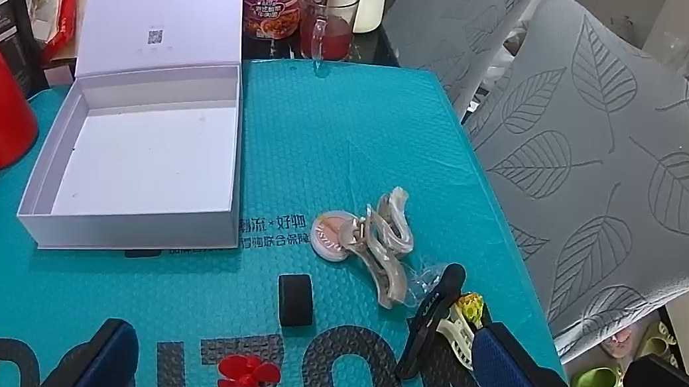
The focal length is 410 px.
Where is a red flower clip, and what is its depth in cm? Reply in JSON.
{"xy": [247, 380], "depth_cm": 30.0}
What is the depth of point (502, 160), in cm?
55.2
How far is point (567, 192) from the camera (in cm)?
45.3
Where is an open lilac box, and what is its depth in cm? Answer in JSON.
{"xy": [144, 160], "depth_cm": 44.9}
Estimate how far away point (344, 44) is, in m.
0.569
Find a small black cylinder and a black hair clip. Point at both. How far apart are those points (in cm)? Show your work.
Small black cylinder: pixel (295, 300), depth ≈ 32.1 cm
Black hair clip: pixel (428, 320), depth ≈ 33.2 cm
Gap in the image plane ≈ 11.7 cm
Depth gap = 33.2 - 32.1 = 1.1 cm
Distance = √(gap in the image plane² + depth gap²) = √(11.7² + 1.1²) = 11.8 cm
